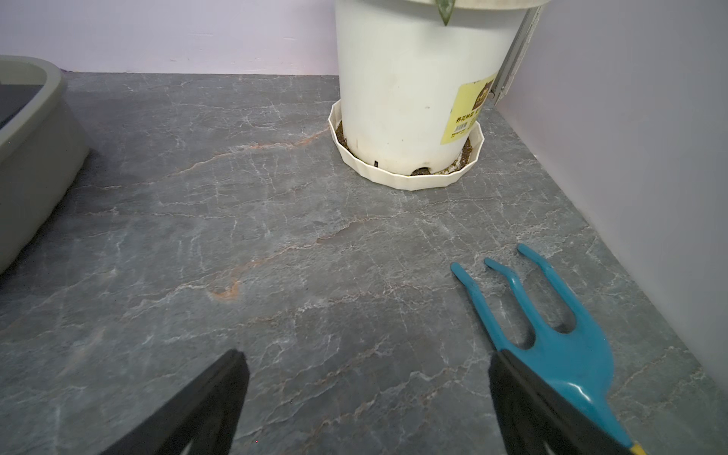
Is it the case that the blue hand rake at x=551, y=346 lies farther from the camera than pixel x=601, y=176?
no
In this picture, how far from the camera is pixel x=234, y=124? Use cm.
About 28.2 cm.
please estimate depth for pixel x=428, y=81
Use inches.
It's roughly 6.9 in from the lens.
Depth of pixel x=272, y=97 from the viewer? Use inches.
About 12.6 in.
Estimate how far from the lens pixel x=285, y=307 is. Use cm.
About 16.8 cm.
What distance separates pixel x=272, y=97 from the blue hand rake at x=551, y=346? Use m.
approx 0.357 m
